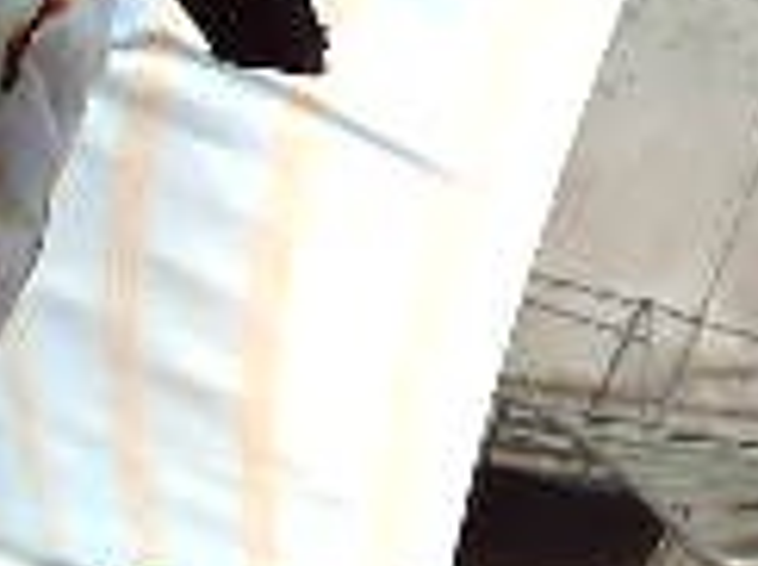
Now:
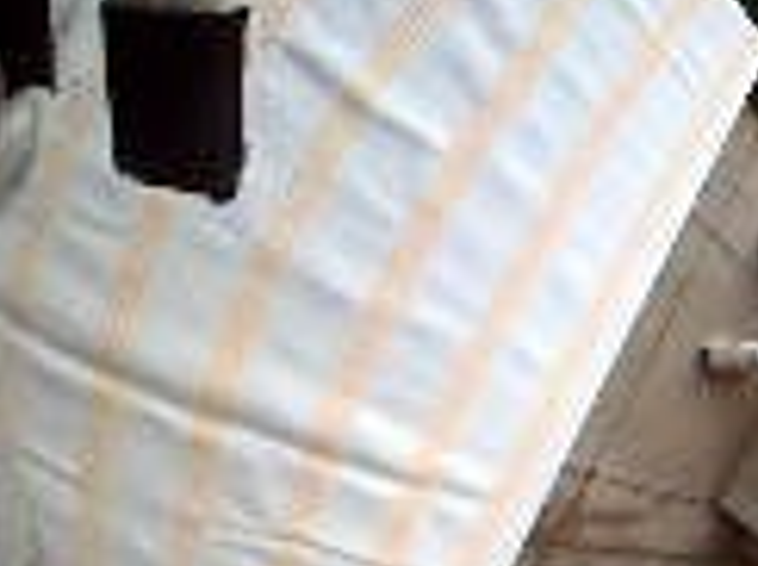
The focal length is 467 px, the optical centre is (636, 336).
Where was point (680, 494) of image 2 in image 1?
out of view
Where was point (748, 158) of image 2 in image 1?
out of view
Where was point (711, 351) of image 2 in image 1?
out of view
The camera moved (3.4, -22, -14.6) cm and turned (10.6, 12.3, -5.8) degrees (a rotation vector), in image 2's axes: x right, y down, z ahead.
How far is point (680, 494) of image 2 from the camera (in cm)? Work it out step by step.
Same point in image 1: out of view, so can't triangulate
Depth by eye ≈ 160.2 cm
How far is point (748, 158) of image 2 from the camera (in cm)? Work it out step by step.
Same point in image 1: out of view, so can't triangulate
Depth by eye ≈ 134.1 cm
